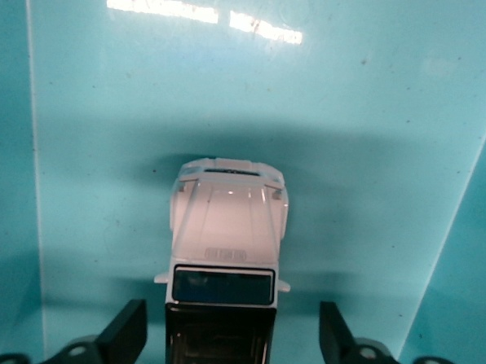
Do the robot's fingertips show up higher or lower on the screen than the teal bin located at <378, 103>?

Lower

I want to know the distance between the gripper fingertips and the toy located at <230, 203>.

7.0 cm

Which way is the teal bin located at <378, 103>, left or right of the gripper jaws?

Right

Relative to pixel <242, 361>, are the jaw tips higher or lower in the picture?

Higher

